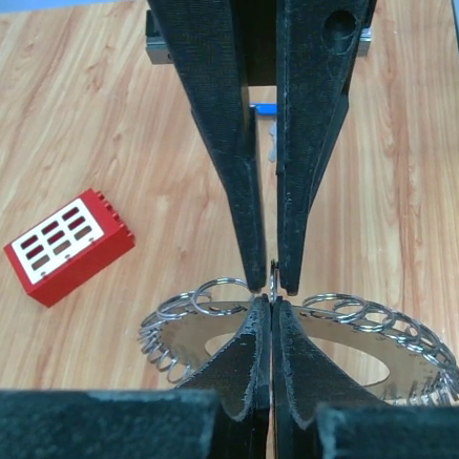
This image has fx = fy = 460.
(1) Quick check: is the red block seen at (81, 236) too wide for fingers that open to 5.4 cm?
1) No
2) Yes
Solution: 2)
(2) Does the red block seen at (81, 236) need moving right or left to be centred horizontally in the frame?
1) left
2) right
Solution: 2)
